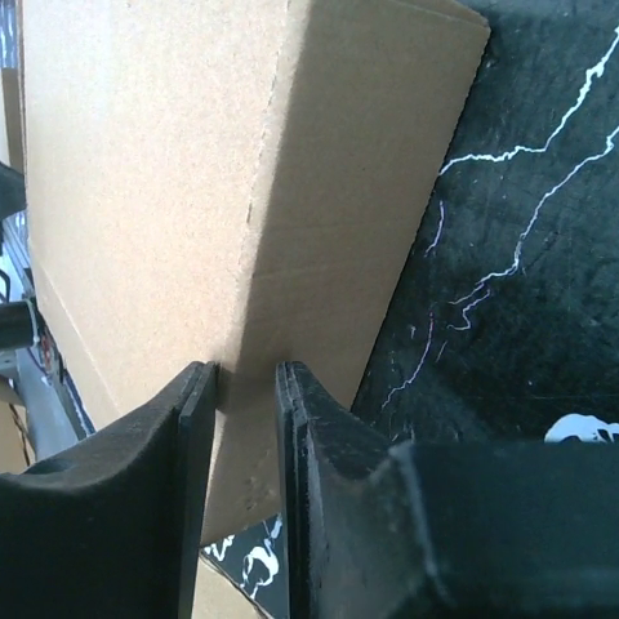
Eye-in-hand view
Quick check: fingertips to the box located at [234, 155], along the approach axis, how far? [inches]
0.9 inches

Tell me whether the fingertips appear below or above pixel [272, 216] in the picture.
below

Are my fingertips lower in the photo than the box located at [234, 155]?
yes

